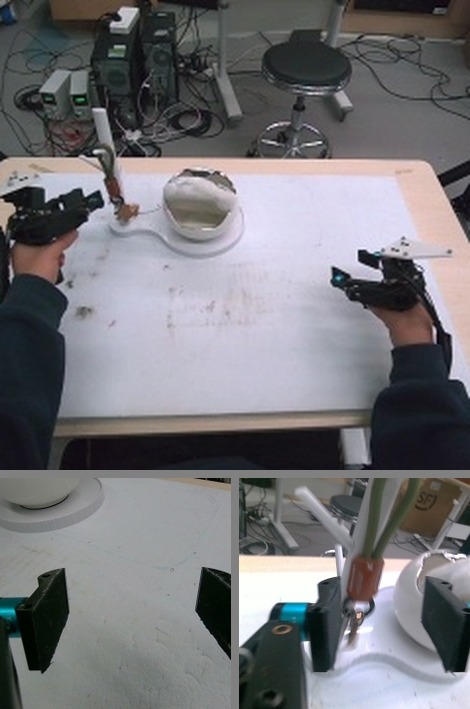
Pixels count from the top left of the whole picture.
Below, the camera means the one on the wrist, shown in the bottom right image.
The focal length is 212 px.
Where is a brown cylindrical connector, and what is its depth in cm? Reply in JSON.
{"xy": [364, 579], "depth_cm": 14.0}
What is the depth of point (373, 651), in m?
0.245
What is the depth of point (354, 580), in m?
0.139
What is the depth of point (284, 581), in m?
0.307
